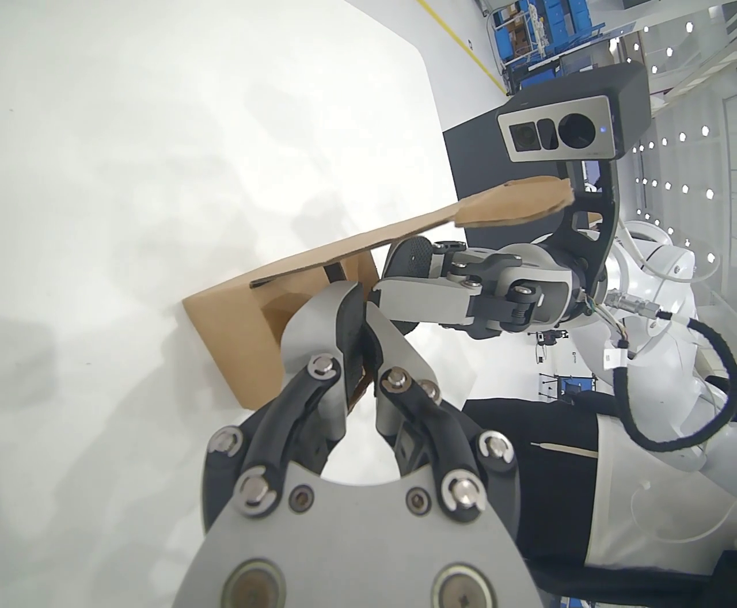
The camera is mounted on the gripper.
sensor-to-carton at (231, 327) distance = 15 cm
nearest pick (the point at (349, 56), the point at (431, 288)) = the point at (431, 288)
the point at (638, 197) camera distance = 514 cm
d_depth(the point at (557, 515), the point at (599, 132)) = 40 cm
